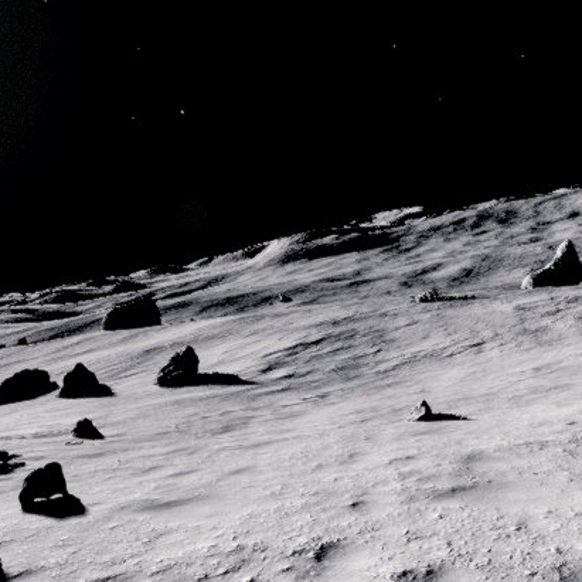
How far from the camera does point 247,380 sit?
25.6 meters

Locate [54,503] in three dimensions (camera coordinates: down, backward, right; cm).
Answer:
(341, -743, -379)

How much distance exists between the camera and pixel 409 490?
645cm

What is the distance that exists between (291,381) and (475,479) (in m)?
16.7

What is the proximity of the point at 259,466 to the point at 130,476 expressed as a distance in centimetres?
255

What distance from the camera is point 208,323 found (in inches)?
2672

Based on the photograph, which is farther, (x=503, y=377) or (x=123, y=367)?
(x=123, y=367)

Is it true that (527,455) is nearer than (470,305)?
Yes

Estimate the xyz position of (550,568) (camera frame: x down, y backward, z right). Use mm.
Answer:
(2316, -3940, 2156)

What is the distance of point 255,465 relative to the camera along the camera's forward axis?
8911 mm

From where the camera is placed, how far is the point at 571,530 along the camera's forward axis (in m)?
4.64

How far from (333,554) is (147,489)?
14.4 ft

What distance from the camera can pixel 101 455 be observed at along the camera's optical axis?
38.3ft

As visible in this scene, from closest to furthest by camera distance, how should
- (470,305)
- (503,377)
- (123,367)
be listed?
(503,377) → (470,305) → (123,367)

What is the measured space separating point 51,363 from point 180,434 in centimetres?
5627

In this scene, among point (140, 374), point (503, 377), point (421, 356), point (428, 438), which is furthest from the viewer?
point (140, 374)

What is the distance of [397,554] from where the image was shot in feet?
14.8

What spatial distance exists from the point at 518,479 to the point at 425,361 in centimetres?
1673

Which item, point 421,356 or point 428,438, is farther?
point 421,356

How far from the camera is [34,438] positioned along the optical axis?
1548cm

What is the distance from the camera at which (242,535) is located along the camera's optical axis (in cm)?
541

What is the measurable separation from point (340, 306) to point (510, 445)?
49444 millimetres

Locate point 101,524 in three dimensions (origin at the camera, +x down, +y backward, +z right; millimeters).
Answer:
(3112, -6196, -2528)
